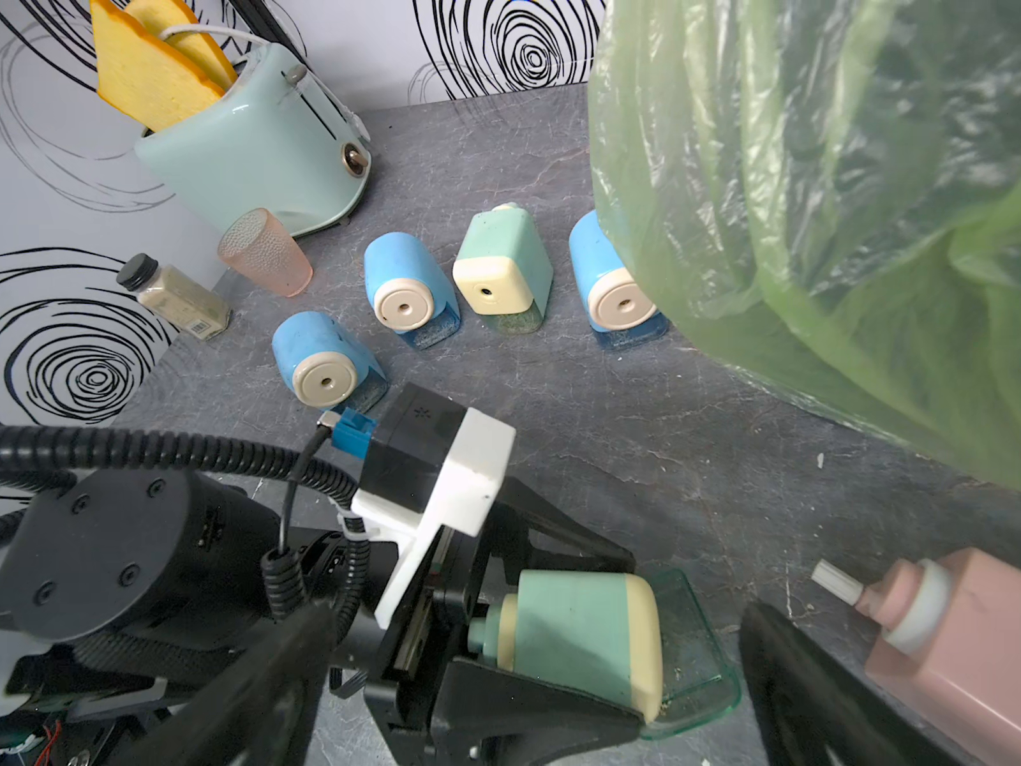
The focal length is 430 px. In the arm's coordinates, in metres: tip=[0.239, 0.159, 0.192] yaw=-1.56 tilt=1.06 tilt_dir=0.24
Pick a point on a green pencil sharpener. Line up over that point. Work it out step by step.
Green pencil sharpener: at (573, 629)
Spot straight below the gripper: (624, 643)
Gap right in the image ~ -0.020 m
Gap up in the image ~ 0.005 m
Image right, in the arm's axes = (cos(yaw), sin(yaw)) = (cos(-1.56), sin(-1.56)) = (0.011, -1.000)
Image up, in the arm's axes = (-sin(yaw), cos(yaw)) = (1.000, 0.011)
Move = gap right * image right + gap up * image up = -0.020 * (0.011, -1.000) + 0.005 * (1.000, 0.011) = (0.005, 0.020) m
New position = tip + move = (0.239, 0.159) + (0.005, 0.020) = (0.244, 0.179) m
Length of the move = sqrt(0.005**2 + 0.020**2) = 0.021 m
Lined up to begin with (within 0.02 m)? 0.021 >= 0.02, so no
